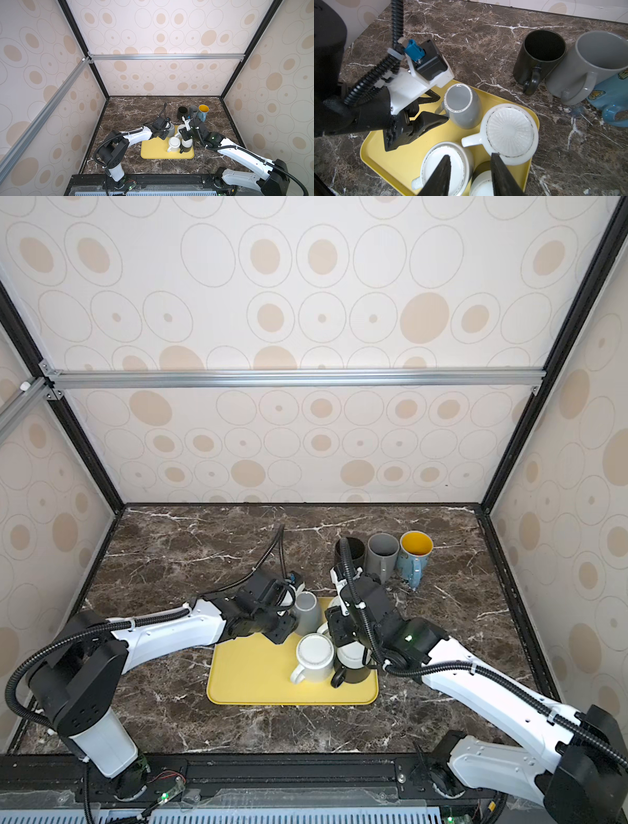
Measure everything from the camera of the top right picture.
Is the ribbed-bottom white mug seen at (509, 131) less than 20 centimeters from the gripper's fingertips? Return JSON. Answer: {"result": true}
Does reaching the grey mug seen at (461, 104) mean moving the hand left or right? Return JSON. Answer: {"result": "left"}
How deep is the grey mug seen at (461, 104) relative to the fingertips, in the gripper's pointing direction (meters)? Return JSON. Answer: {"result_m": 0.101}
